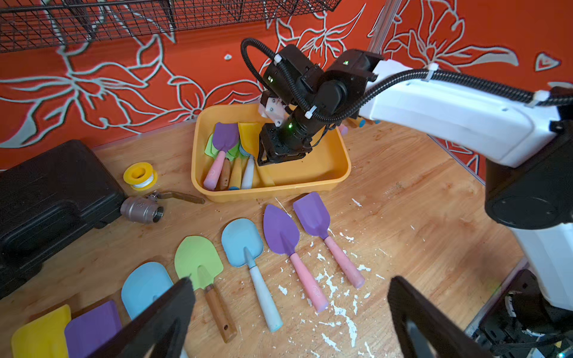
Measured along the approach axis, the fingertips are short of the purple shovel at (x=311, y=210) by 0.31 m.
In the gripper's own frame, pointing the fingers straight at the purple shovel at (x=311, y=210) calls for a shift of 0.05 m right and 0.19 m down.
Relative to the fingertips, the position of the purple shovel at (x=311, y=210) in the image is higher.
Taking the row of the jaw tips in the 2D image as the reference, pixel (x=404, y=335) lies below it.
